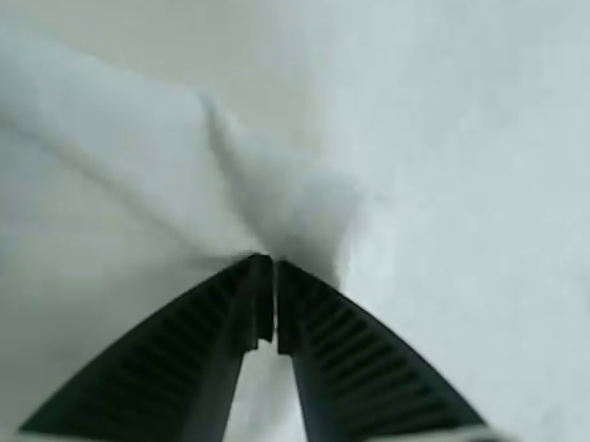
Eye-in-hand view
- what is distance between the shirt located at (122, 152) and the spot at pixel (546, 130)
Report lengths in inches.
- My estimate is 3.7 inches.
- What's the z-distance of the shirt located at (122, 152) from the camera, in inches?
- Looks like 5.2 inches.
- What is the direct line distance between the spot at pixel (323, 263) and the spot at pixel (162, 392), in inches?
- ~2.2 inches
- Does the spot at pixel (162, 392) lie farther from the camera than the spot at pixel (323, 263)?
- No
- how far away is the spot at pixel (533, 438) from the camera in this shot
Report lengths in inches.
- 6.3 inches or so.
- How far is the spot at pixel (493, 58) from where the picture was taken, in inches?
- The camera is 4.9 inches from the spot at pixel (493, 58).
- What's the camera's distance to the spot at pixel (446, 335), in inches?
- Maybe 5.9 inches.
